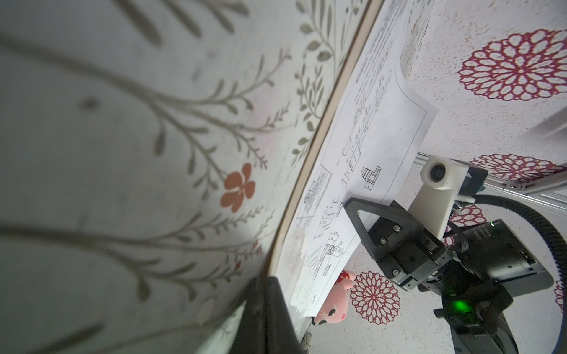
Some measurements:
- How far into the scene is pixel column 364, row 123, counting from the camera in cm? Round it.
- 14 cm
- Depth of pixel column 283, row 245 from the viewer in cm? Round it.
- 10 cm
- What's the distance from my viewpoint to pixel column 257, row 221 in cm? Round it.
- 7 cm
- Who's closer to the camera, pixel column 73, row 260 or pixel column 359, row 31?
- pixel column 73, row 260
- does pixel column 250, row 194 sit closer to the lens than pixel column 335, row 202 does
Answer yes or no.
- yes
